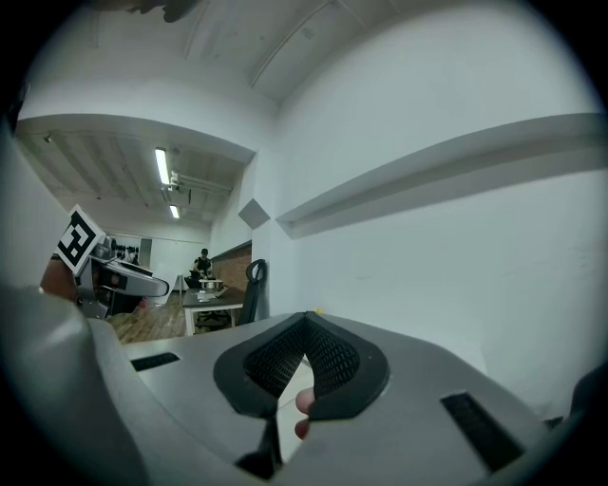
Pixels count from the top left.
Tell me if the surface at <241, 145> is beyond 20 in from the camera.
yep
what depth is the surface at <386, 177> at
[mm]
550
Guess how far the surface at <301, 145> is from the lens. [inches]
35.4
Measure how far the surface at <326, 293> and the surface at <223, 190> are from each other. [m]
3.171
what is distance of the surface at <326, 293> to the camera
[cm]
82.6
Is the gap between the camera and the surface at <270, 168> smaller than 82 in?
yep
